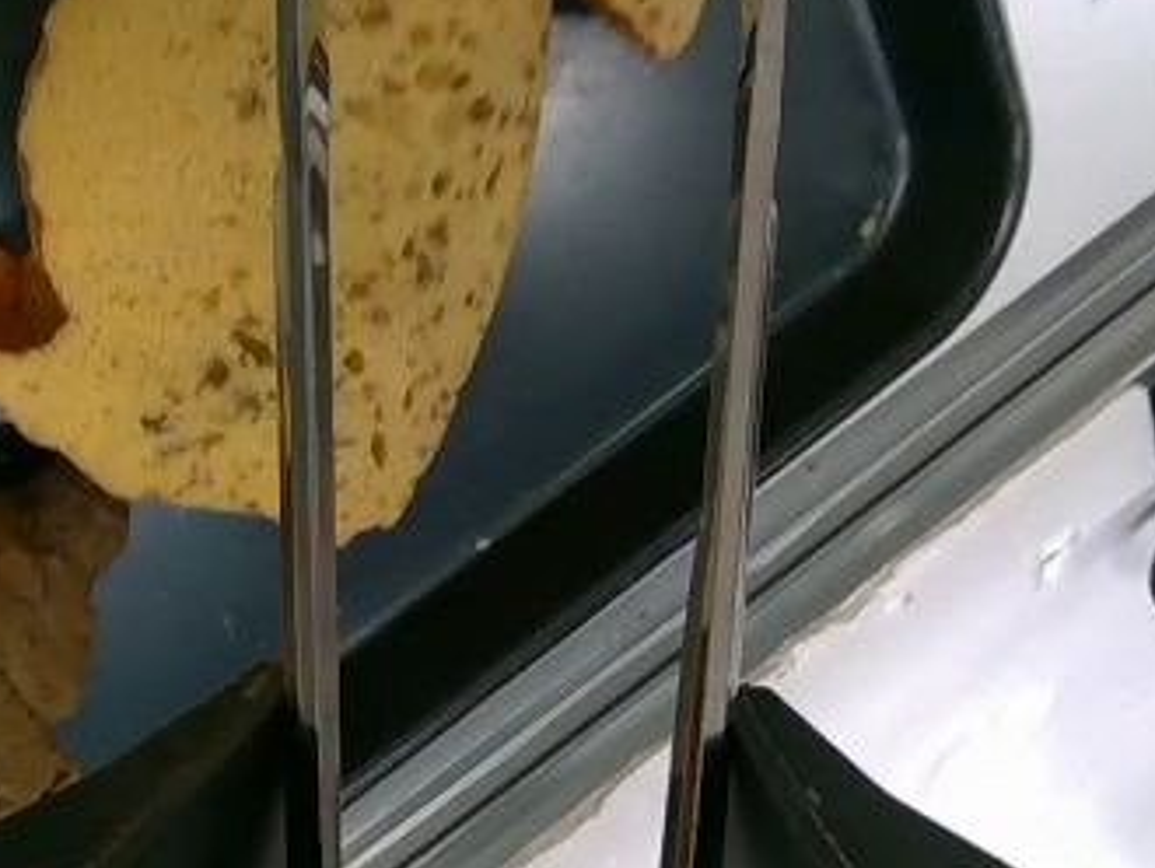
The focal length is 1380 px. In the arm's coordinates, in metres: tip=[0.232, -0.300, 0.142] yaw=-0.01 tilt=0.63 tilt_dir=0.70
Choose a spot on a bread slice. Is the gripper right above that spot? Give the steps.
Bread slice: at (120, 341)
Going straight down, the gripper lands at: (225, 386)
Error right in the picture ~ -0.016 m
Error up in the picture ~ 0.011 m
Picture right, in the arm's axes = (cos(yaw), sin(yaw)) = (cos(-0.01), sin(-0.01)) = (1.000, -0.010)
Picture up, in the arm's axes = (-sin(yaw), cos(yaw)) = (0.010, 1.000)
Move = error right * picture right + error up * picture up = -0.016 * (1.000, -0.010) + 0.011 * (0.010, 1.000) = (-0.016, 0.011) m
New position = tip + move = (0.232, -0.300) + (-0.016, 0.011) = (0.216, -0.289) m
Distance to move = sqrt((-0.016)**2 + 0.011**2) = 0.019 m
Lined up (within 0.02 m)? 0.019 < 0.02, so yes
